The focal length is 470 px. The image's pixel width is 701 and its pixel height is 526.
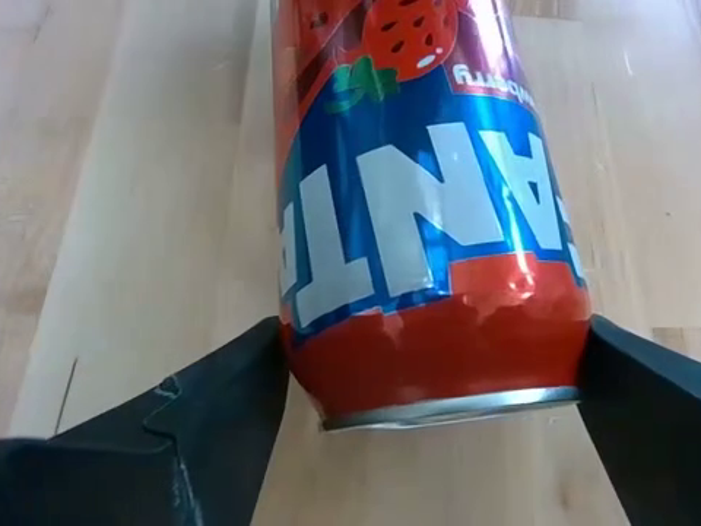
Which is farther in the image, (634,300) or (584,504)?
(634,300)

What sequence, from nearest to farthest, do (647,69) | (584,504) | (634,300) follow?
(584,504) → (634,300) → (647,69)

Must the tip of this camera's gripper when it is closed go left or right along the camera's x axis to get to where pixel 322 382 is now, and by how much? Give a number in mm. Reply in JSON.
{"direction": "left", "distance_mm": 25}

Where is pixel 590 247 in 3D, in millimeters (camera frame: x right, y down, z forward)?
(77, -5, 147)

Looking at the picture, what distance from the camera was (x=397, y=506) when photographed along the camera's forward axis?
11.9 cm

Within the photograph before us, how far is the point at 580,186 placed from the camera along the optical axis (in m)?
0.15

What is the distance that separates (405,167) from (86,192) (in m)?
0.11

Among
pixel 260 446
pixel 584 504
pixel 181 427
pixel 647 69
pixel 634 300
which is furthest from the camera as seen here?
pixel 647 69

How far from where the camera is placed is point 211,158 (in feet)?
0.51

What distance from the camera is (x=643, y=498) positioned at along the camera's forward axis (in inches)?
3.15

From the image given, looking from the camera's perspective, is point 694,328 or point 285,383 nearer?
point 285,383

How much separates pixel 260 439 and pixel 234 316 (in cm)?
5.3

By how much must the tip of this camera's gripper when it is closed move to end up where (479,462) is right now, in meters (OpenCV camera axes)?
(0.014, 0.034, 0.015)

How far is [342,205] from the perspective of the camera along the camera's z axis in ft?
0.27

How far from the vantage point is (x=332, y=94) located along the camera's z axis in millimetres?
90

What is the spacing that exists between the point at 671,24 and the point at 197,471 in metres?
0.23

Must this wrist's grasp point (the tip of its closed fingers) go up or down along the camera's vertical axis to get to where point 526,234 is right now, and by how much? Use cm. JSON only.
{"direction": "up", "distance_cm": 2.3}

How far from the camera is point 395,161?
0.267 ft

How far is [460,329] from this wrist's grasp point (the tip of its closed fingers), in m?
0.04

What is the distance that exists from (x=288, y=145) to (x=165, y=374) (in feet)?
0.24

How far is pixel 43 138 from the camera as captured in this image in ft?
0.52

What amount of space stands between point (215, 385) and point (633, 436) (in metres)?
0.07

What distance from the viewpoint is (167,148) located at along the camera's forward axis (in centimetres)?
15.7

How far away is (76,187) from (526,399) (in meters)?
0.14

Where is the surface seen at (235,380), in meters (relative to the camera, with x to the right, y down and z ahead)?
(-0.018, 0.019, 0.078)

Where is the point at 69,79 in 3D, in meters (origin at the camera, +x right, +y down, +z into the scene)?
(-0.093, -0.061, 0.166)

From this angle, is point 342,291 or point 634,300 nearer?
point 342,291
